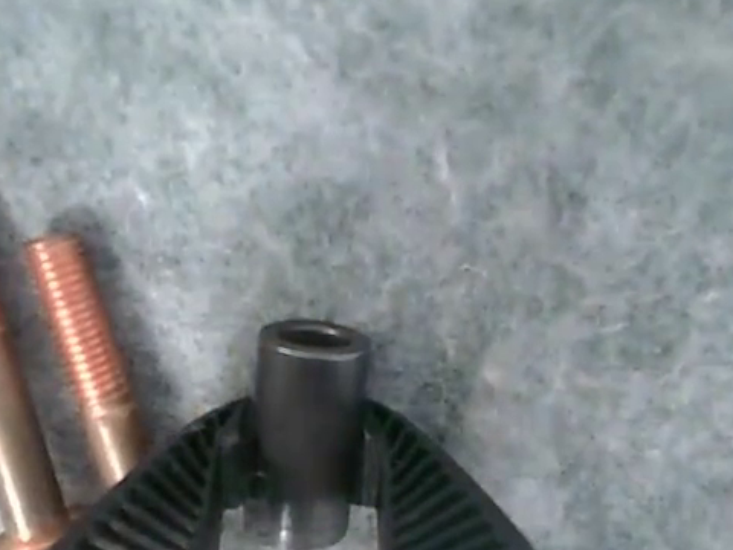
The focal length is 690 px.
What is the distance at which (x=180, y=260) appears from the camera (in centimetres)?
11.7

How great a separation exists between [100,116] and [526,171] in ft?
0.228

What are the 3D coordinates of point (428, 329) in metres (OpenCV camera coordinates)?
(0.011, 0.009, 0.118)

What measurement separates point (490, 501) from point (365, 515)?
35 mm

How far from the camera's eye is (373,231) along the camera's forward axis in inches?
4.60

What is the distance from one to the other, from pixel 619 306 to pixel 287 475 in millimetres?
61

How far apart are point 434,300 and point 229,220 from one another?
37 mm

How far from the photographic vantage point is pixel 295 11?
11.0cm

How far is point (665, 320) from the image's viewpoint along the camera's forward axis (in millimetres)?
119

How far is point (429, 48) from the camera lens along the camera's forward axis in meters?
0.112

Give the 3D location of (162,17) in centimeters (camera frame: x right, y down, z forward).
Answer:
(-3.2, -4.0, 10.9)

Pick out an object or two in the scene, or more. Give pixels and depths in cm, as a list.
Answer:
- short bolt [83,347]: 11.0 cm

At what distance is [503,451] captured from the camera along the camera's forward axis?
0.403 feet

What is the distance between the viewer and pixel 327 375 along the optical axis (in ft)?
0.341

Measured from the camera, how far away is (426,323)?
118mm
